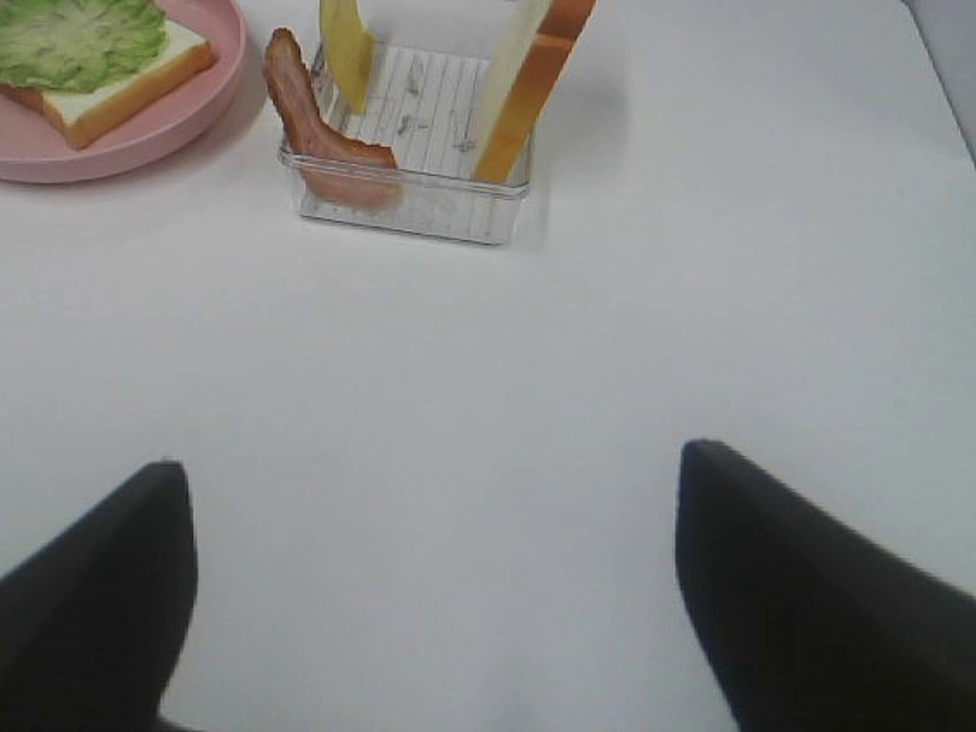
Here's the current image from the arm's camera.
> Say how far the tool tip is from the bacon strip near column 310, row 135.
0.355 metres
